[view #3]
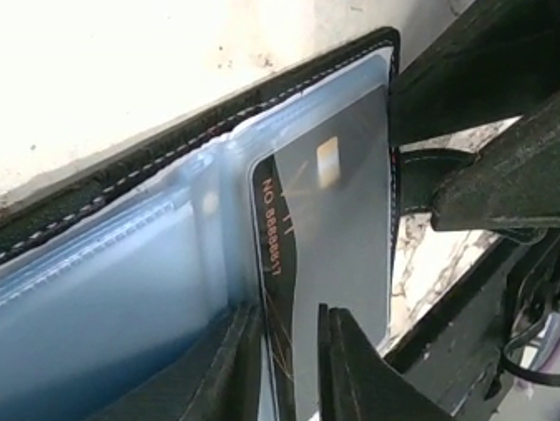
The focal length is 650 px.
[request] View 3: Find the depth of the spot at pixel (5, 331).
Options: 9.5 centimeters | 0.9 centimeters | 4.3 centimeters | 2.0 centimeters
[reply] 9.5 centimeters
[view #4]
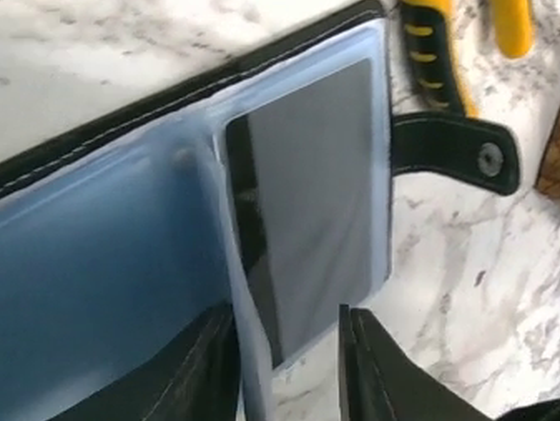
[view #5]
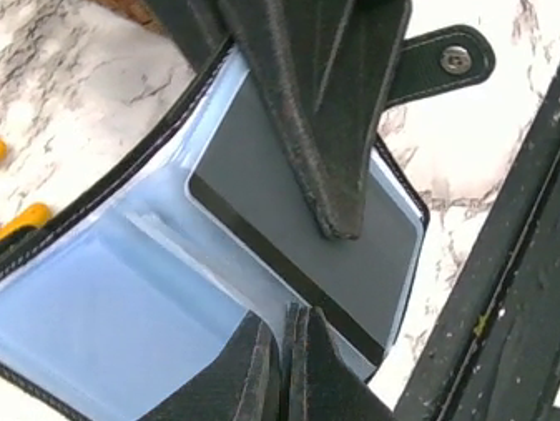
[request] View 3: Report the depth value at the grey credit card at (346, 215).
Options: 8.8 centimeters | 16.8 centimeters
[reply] 16.8 centimeters
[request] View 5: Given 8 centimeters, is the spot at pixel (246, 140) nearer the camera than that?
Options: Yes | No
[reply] No
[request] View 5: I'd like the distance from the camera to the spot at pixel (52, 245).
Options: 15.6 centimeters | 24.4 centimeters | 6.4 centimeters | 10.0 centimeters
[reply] 15.6 centimeters
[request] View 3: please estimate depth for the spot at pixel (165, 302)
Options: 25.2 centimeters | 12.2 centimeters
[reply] 12.2 centimeters
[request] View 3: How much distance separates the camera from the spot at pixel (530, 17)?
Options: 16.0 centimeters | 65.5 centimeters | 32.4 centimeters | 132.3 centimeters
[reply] 16.0 centimeters
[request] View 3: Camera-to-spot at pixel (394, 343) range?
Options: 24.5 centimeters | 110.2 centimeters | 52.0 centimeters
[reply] 24.5 centimeters
